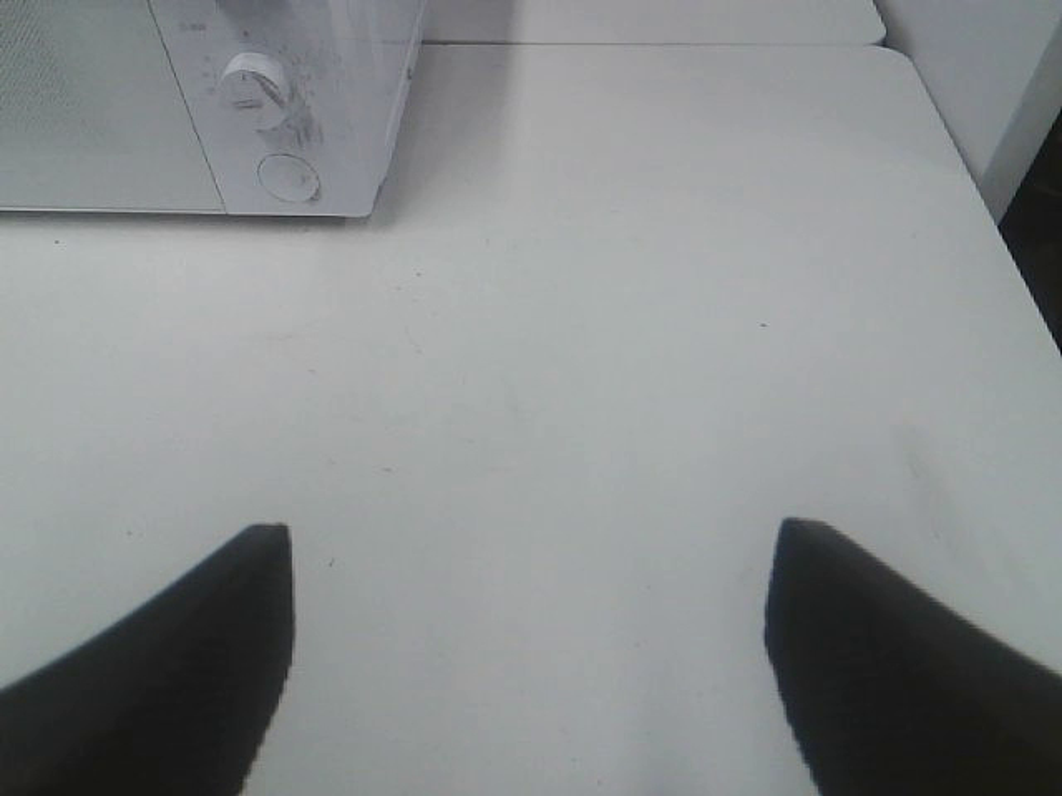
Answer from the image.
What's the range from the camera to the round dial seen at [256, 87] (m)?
0.436 meters
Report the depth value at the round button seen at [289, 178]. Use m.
0.501 meters
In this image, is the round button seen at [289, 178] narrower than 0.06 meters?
yes
